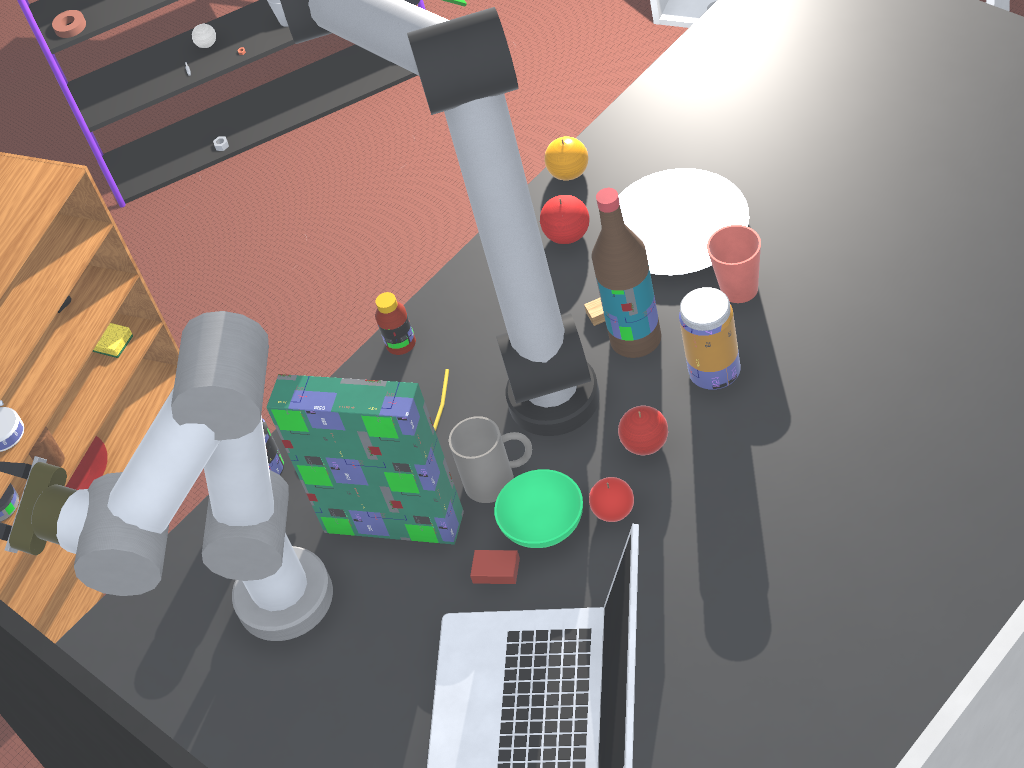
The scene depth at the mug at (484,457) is 2.51 m.
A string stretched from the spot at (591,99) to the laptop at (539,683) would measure 2.31 m.
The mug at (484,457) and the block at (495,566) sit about 0.15 m from each other.
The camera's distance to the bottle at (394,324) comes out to 2.73 m.
